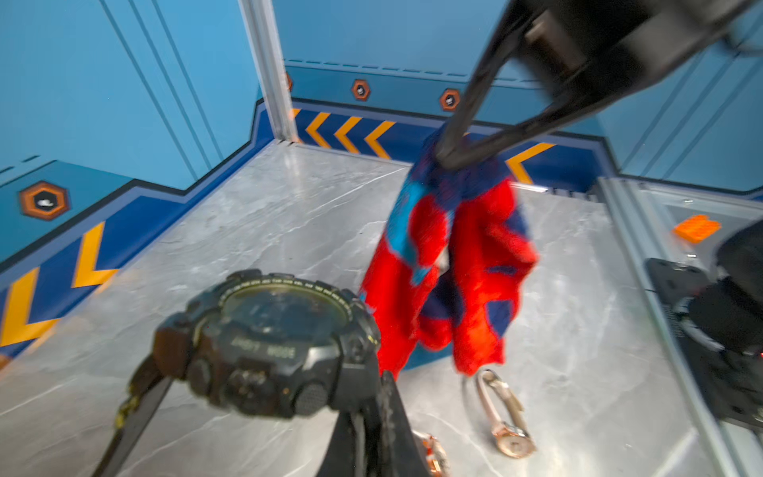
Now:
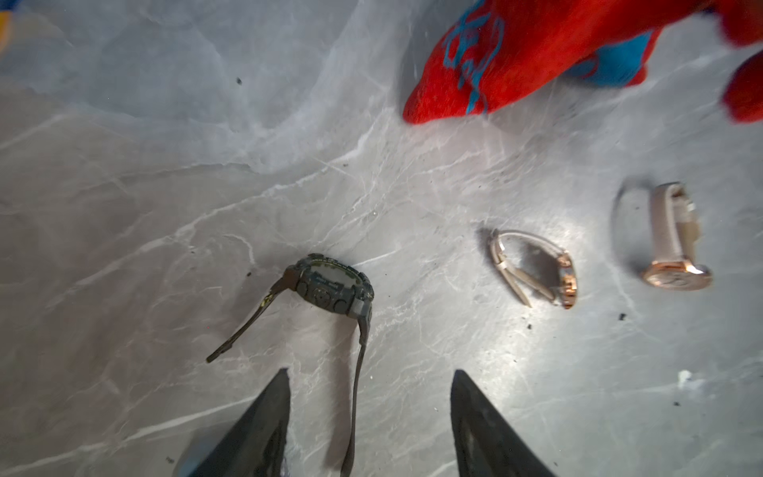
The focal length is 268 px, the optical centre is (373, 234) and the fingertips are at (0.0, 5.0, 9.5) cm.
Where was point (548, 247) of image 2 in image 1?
[421, 435]
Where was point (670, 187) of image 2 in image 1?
[482, 373]
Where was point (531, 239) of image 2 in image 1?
[409, 430]
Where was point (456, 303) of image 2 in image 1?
out of view
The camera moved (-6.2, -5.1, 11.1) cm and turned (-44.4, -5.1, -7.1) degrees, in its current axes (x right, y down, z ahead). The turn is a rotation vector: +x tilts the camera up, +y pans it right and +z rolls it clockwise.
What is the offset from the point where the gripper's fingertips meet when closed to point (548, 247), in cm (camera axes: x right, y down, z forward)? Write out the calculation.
Same point in image 1: (421, 435)
Lens distortion: small
With the camera's turn undone = (421, 435) rotated by (44.4, 5.1, 7.1) degrees = (426, 205)
Parallax in x = 426 - 548 = -122 px
Pixels from centre = 426 - 373 = 53 px
Depth = (focal length * move right - pixels from centre * move ahead) / parallax = (268 * (-6.2) - 53 * 11.1) / (-122) = (-1661.6 - 588.3) / (-122) = -2249.9 / (-122) = 18.4 cm
Right of the camera = (x - centre x) * depth / focal length = (548 - 373) * 18.4 / 268 = 12.0 cm
Down from the camera = (y - centre y) * depth / focal length = (247 - 234) * 18.4 / 268 = 0.9 cm
Offset = (right, down, depth) - fingertips = (12.0, 0.9, 18.4) - (0.0, 5.0, 9.5) = (12.0, -4.1, 8.9) cm
Between the fingers? no
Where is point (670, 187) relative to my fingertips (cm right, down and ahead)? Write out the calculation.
Same point in image 1: (482, 373)
Lens distortion: small
With the camera's turn undone = (482, 373) rotated by (44.4, 5.1, 7.1) degrees = (496, 167)
Parallax in x = 496 - 670 = -174 px
Pixels from centre = 496 - 373 = 123 px
Depth = (focal length * move right - pixels from centre * move ahead) / parallax = (268 * (-6.2) - 123 * 11.1) / (-174) = (-1661.6 - 1365.3) / (-174) = -3026.9 / (-174) = 17.4 cm
Right of the camera ≈ 19.4 cm
Down from the camera ≈ -2.9 cm
Offset = (right, down, depth) - fingertips = (19.4, -2.9, 17.4) - (0.0, 5.0, 9.5) = (19.4, -7.9, 7.9) cm
Between the fingers? no
